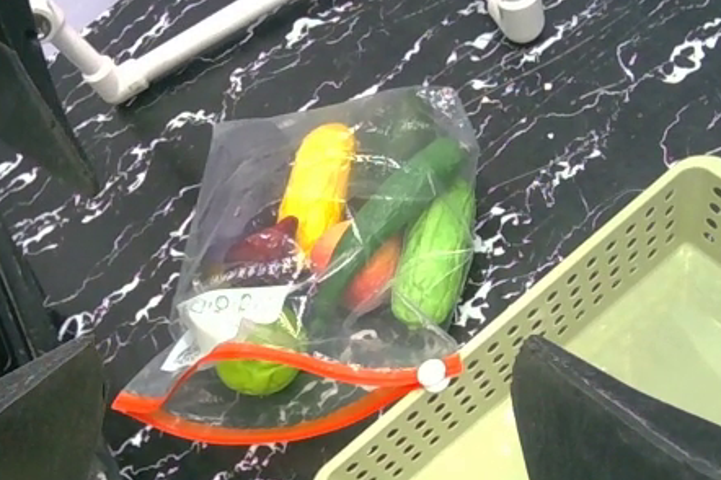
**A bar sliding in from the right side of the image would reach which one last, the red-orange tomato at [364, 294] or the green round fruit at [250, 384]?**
the green round fruit

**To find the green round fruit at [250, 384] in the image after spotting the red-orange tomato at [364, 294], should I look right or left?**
left

